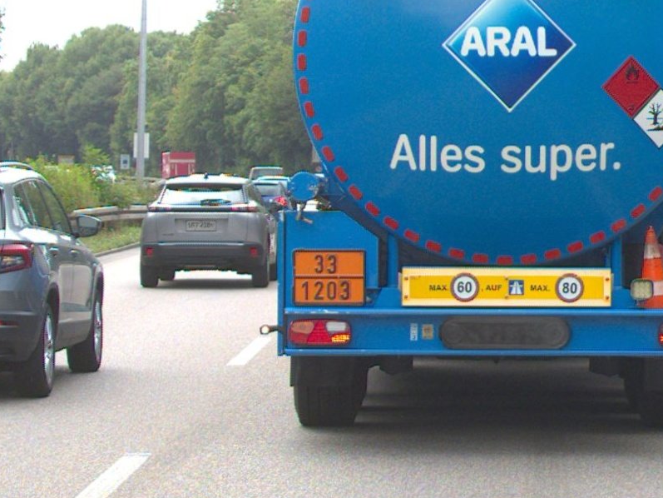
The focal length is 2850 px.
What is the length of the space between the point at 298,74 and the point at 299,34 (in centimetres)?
22

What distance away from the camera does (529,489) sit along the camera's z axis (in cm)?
1434

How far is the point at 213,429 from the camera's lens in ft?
56.5

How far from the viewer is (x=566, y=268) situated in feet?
49.7

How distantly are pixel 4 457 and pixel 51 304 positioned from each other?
3663mm

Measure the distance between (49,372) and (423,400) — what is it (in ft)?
8.61

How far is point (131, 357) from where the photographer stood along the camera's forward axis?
24.2 meters

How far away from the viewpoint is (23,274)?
1820 centimetres

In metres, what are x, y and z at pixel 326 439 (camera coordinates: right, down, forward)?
(-0.03, 1.09, 16.48)

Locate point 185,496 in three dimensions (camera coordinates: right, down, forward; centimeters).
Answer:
(-69, 116, 1352)

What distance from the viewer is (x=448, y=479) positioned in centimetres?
1435

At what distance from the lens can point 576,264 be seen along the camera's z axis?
15057mm

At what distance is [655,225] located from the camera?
15115 millimetres

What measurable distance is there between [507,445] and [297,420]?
2.03 metres

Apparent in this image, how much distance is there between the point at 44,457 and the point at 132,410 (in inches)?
123

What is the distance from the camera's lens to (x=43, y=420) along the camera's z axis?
58.5 ft

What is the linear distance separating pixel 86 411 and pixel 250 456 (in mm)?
3366

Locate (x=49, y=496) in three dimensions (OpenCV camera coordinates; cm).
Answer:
(-131, 114, 1339)
